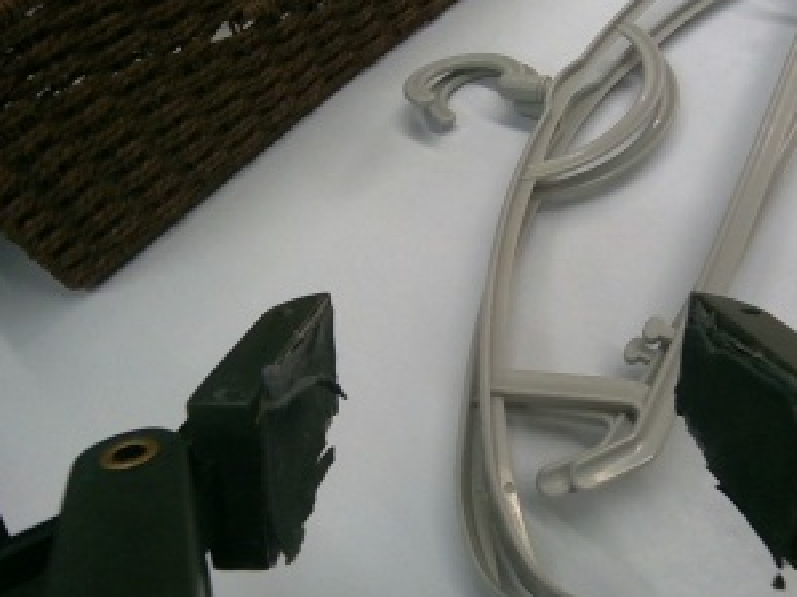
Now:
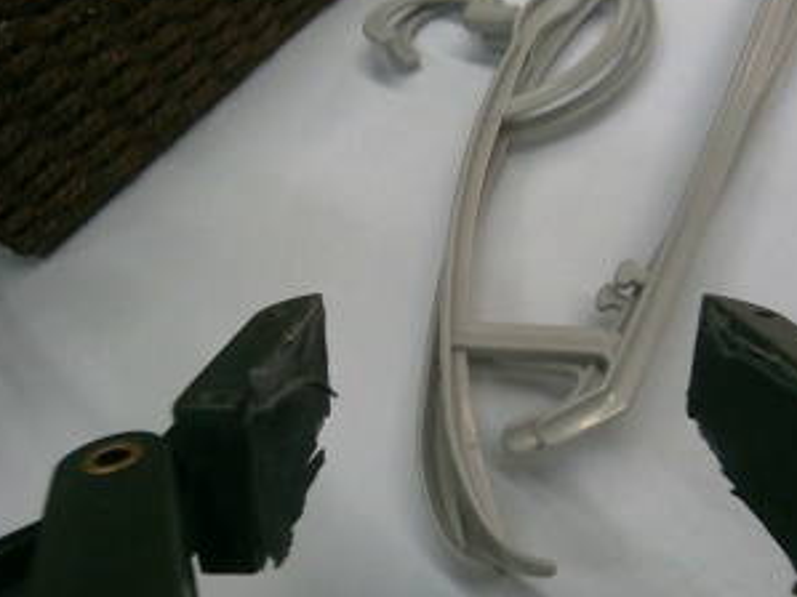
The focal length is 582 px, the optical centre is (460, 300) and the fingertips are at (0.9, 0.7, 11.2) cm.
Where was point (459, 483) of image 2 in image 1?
[498, 520]
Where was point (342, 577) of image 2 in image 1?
out of view
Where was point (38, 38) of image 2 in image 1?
[111, 91]
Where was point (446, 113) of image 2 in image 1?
[481, 171]
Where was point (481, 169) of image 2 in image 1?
[517, 224]
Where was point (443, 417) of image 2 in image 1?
[483, 458]
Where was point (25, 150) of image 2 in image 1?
[86, 191]
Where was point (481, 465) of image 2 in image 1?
[516, 505]
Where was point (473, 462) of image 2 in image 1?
[509, 502]
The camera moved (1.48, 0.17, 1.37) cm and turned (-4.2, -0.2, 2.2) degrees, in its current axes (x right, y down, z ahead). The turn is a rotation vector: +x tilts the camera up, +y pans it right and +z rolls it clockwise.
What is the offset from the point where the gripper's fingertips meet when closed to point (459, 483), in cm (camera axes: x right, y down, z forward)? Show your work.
Match in image 1: (498, 520)
Lens distortion: small
Corrected for the turn = (498, 520) rotated by (4.2, 0.2, -2.2) degrees = (507, 471)
Disparity in x = 507 - 459 = 48 px
Pixels from centre = 507 - 460 = 47 px
Depth = (focal length * move right - pixels from centre * move ahead) / disparity = (582 * 1.48 - 47 * 1.37) / 48 = (861.36 - 64.39) / 48 = 796.97 / 48 = 16.6 cm
Right of the camera = (x - centre x) * depth / focal length = (459 - 460) * 16.6 / 582 = 0.0 cm
Down from the camera = (y - centre y) * depth / focal length = (483 - 300) * 16.6 / 582 = 5.2 cm
From the fingertips = (right, down, depth) - fingertips = (0.0, 5.2, 16.6) - (0.9, 0.7, 11.2) = (-0.9, 4.5, 5.4) cm
Would closing now pinch that exact spot? no
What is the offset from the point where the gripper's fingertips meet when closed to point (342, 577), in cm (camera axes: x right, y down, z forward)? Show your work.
Match in image 1: out of view, so can't triangulate
Depth by eye ~ 18.1 cm
Right of the camera = (x - centre x) * depth / focal length = (342 - 460) * 18.1 / 582 = -3.7 cm
Down from the camera = (y - centre y) * depth / focal length = (577 - 300) * 18.1 / 582 = 8.6 cm
From the fingertips = (right, down, depth) - fingertips = (-3.7, 8.6, 18.1) - (0.9, 0.7, 11.2) = (-4.6, 7.9, 6.9) cm
Would closing now pinch that exact spot? no
